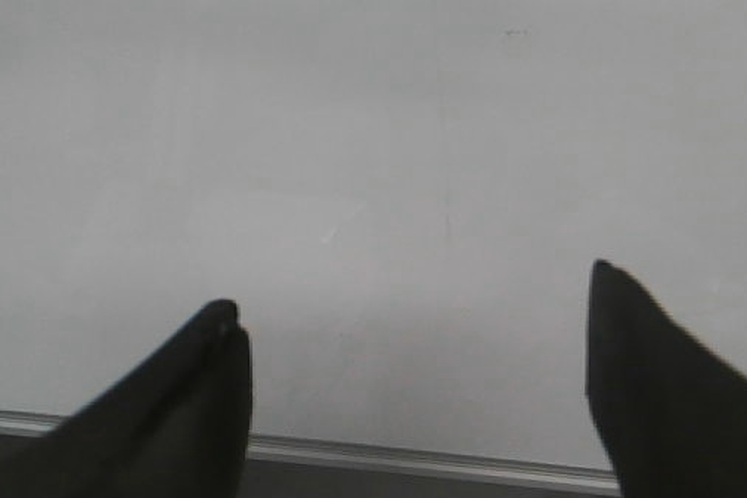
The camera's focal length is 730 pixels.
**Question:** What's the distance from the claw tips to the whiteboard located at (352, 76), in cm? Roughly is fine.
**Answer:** 20 cm.

